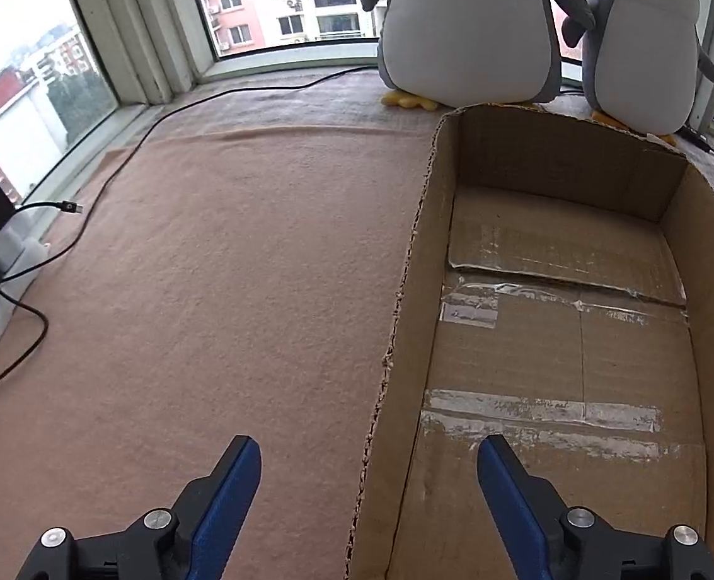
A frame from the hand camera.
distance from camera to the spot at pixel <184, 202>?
11.7 inches, roughly.

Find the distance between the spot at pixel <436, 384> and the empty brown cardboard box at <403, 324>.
roughly 2.2 inches

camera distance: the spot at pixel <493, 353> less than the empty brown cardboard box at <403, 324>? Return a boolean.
False

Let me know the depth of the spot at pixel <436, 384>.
About 6.7 inches from the camera.

